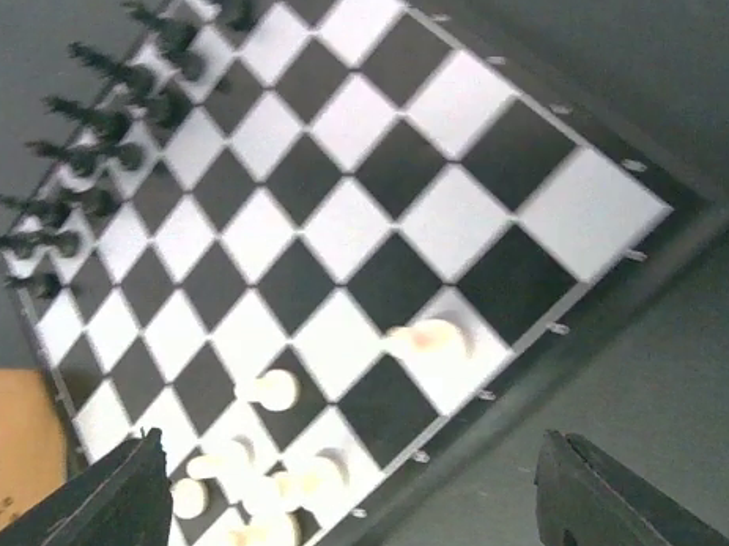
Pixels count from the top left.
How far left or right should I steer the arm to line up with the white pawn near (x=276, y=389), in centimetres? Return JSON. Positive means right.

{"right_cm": -2.9}

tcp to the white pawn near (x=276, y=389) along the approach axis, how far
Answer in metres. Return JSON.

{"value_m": 0.125}

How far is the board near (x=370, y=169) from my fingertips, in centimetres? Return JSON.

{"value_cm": 16.1}

